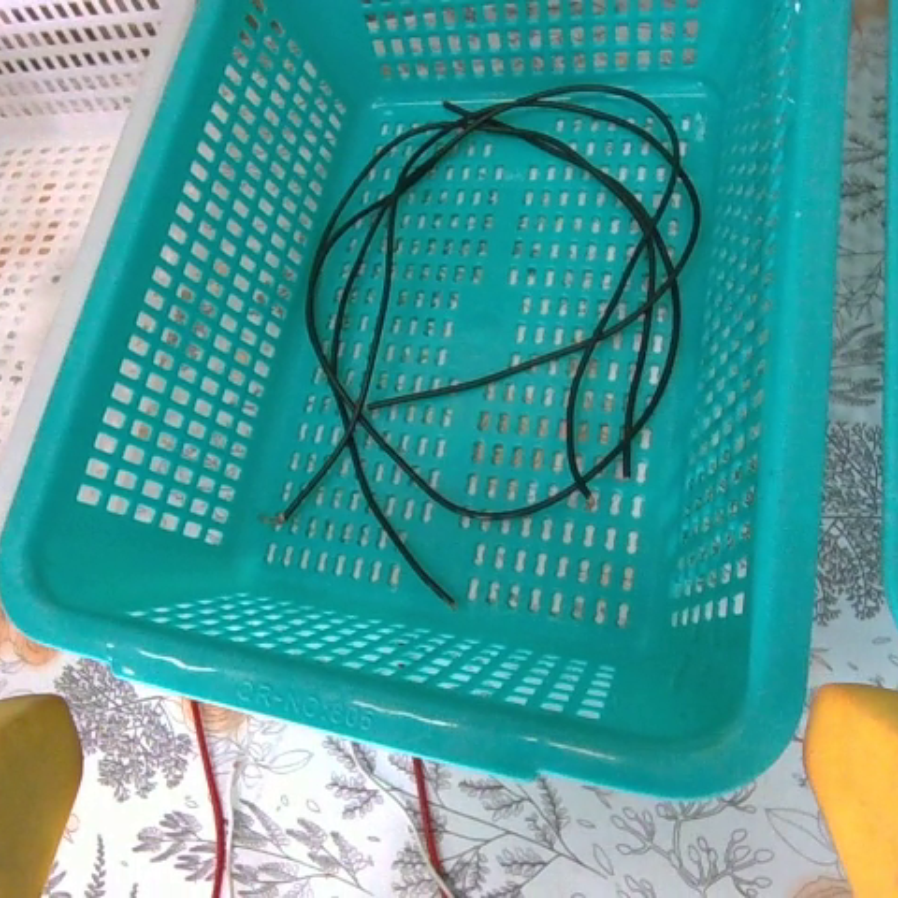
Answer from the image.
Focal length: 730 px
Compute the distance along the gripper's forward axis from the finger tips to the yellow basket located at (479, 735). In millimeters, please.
No yellow basket in view, so I can't say.
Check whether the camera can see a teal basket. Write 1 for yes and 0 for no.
1
